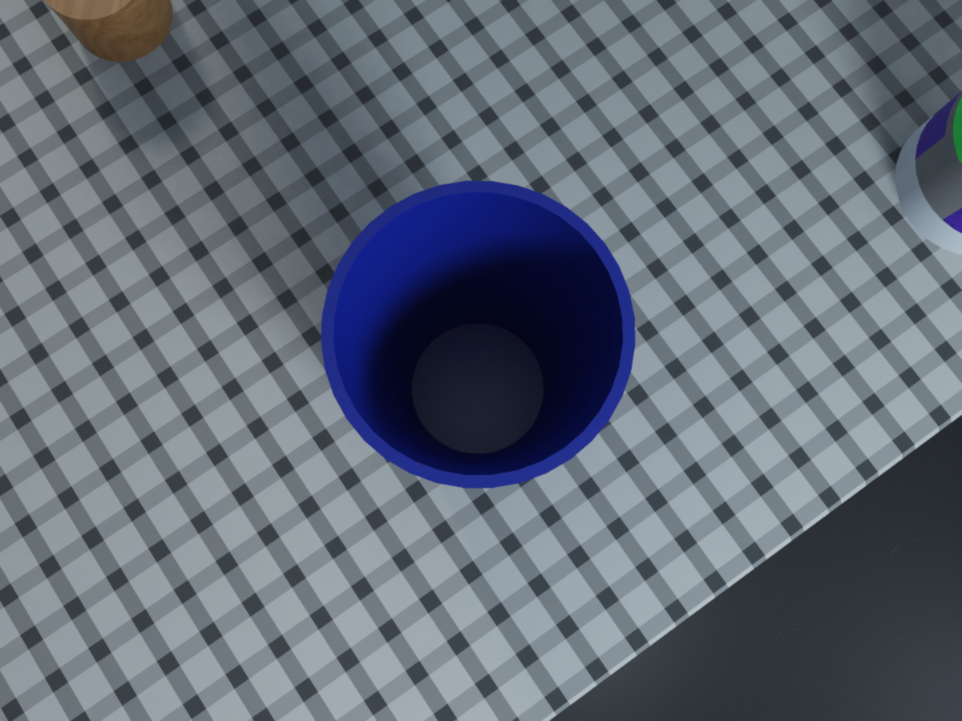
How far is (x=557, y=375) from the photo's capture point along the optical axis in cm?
27.6

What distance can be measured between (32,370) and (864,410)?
0.299 m

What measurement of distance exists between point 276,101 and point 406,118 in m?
0.050

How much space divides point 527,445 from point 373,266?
0.078 meters

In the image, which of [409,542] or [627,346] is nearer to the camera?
[627,346]

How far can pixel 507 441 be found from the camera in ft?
0.974

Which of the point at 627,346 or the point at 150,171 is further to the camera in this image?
the point at 150,171

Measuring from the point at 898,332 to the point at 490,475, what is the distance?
0.191 metres

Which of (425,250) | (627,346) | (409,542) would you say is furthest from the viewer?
(409,542)

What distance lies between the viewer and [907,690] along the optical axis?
1.133 meters

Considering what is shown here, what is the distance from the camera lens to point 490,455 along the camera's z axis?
278 millimetres

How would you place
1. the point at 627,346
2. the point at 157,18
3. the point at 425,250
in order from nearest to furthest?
the point at 627,346
the point at 425,250
the point at 157,18

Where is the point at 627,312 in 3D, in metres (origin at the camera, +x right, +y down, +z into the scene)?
(0.035, -0.011, 0.203)

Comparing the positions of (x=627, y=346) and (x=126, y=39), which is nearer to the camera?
(x=627, y=346)

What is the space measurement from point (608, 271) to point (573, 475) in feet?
0.370

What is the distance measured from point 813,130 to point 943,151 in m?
0.050

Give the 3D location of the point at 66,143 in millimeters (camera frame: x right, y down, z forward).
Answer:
(-156, -82, 319)

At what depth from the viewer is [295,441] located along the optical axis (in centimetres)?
30.1

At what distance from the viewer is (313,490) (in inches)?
11.72

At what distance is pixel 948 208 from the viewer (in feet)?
0.964

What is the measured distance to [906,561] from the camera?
116.1cm

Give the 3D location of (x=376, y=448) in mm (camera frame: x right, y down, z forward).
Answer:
(-24, 20, 197)

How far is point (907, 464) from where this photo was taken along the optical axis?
1184mm
